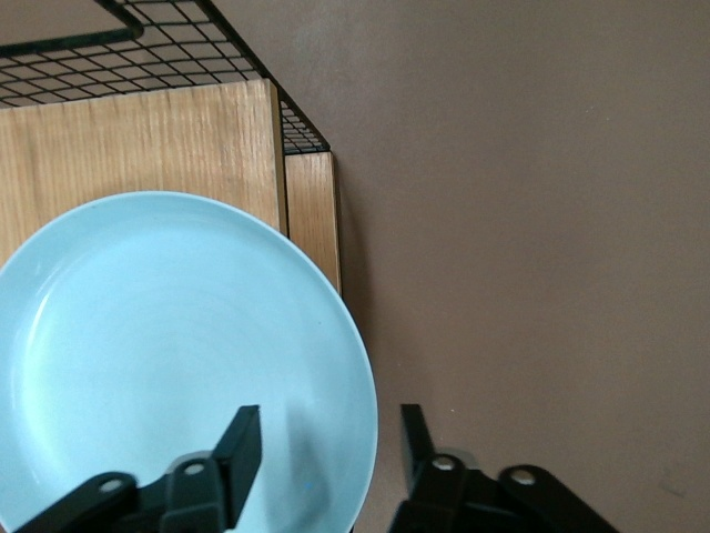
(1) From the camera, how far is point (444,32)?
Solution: approximately 32.6 centimeters
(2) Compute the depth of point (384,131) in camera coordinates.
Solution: approximately 33.6 centimeters
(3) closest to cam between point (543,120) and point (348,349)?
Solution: point (348,349)
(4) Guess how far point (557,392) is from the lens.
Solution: approximately 33.0 centimeters
